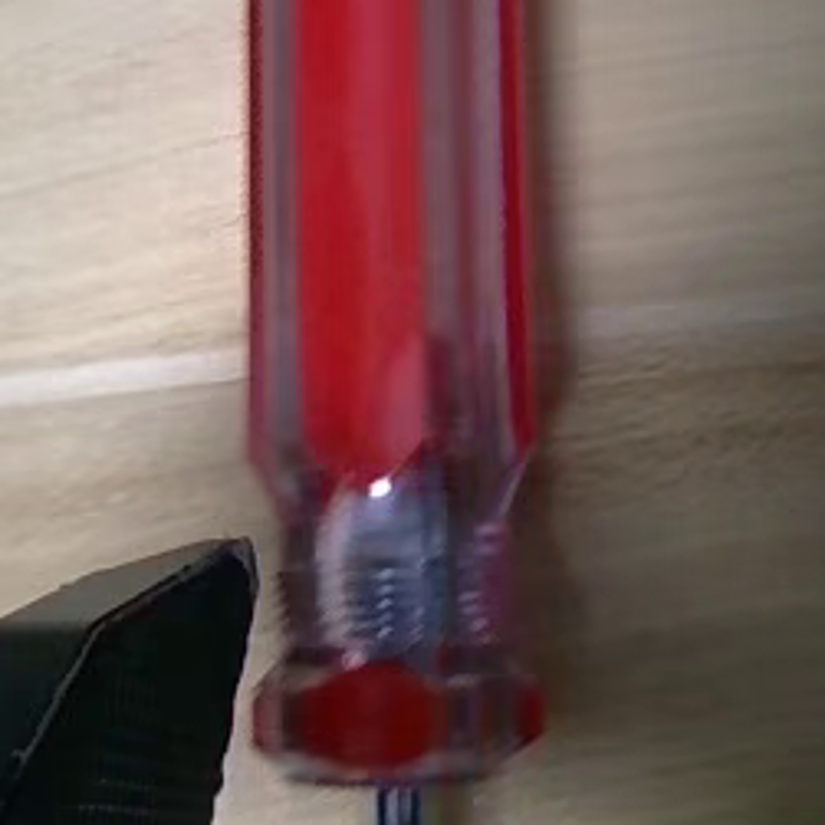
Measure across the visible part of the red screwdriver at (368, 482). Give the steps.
True size ~ 2.1 cm
Endpoints: (268, 485), (518, 480)
Size in pixels = sqrt((518 - 268)**2 + (485 - 480)**2) = 250 px
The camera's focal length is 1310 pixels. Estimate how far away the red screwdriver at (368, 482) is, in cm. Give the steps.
Depth = focal length * true size / size in pixels = 1310 * 2.1 / 250 = 11.0 cm
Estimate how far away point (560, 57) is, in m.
0.124
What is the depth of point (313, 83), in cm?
10.9
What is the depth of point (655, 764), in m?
0.113
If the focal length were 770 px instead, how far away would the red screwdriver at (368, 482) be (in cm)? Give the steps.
Depth = focal length * true size / size in pixels = 770 * 2.1 / 250 = 6.5 cm
